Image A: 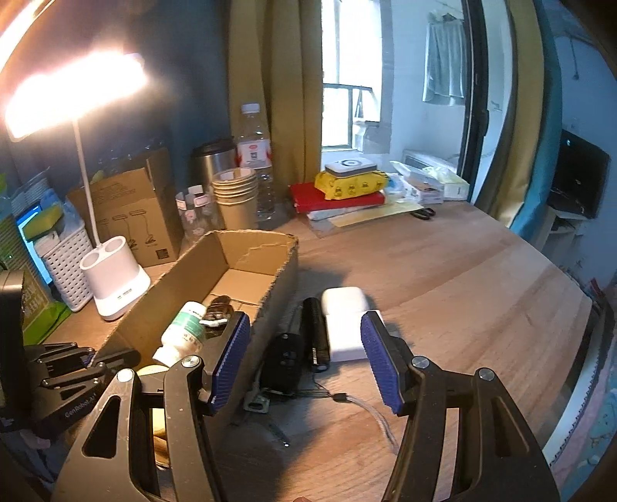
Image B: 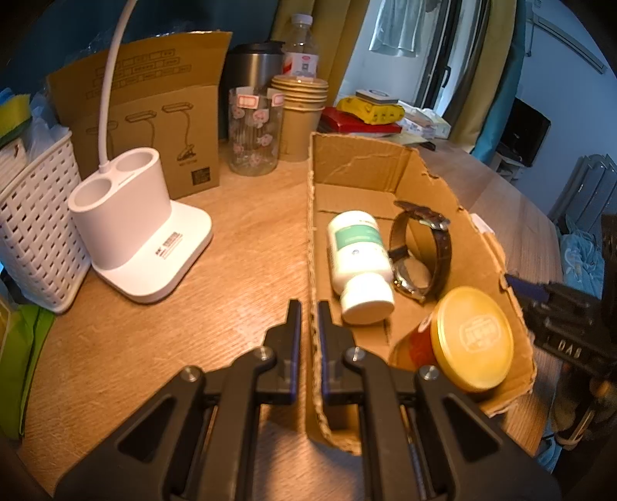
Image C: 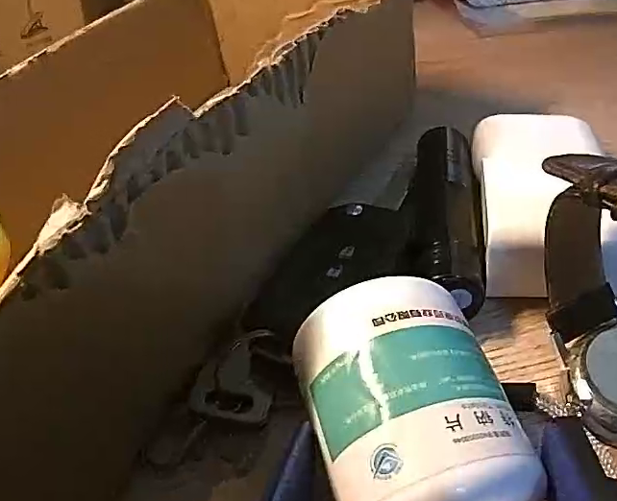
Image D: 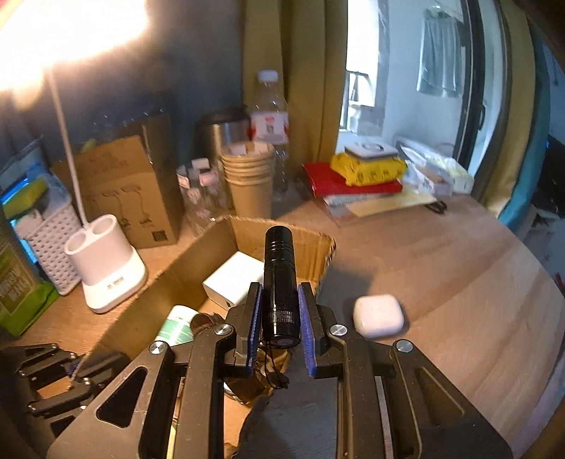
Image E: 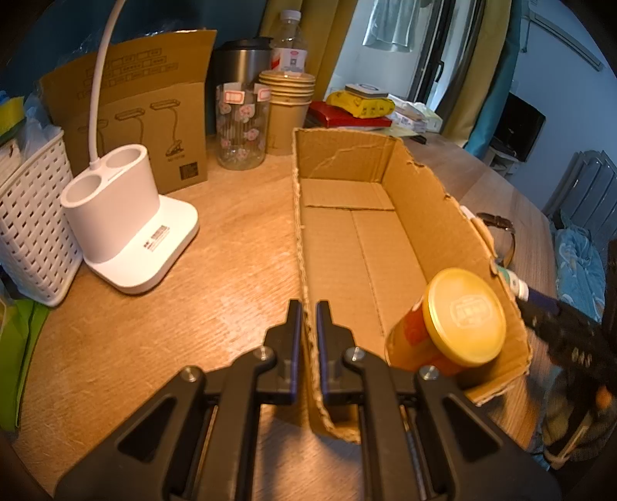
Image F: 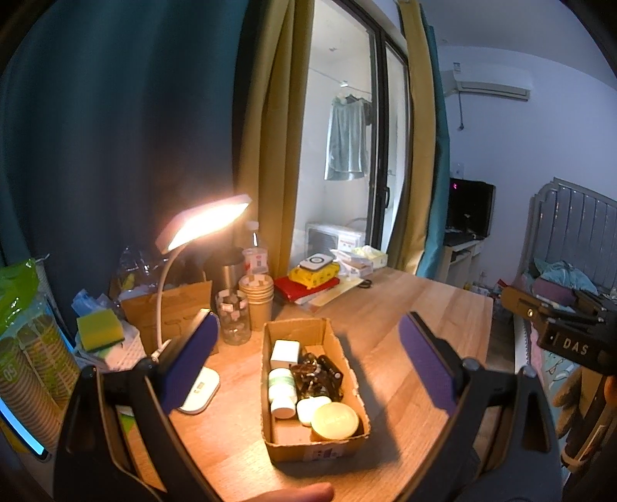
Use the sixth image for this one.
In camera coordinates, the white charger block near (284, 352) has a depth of 399 mm.
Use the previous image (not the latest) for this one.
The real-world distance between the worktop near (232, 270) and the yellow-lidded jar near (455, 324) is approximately 157 mm.
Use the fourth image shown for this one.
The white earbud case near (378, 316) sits 182 mm from the camera.
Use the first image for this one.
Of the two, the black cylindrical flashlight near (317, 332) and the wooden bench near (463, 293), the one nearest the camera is the black cylindrical flashlight.
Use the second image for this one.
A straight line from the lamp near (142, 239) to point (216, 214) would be 81 mm long.
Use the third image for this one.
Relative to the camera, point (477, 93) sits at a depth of 285 mm.
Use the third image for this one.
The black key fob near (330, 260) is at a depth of 181 mm.
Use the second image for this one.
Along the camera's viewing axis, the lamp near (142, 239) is 161 mm out.
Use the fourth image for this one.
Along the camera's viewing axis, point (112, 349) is 116 mm out.
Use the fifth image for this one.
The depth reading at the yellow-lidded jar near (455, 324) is 92 mm.
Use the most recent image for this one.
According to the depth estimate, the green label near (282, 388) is 305 mm from the camera.
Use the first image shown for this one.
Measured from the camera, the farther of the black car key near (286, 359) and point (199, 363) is the black car key near (286, 359).
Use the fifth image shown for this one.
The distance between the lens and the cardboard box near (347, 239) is 216 mm.
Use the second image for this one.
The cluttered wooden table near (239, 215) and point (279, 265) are 72 mm apart.
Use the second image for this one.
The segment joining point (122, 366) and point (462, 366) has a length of 195 mm.
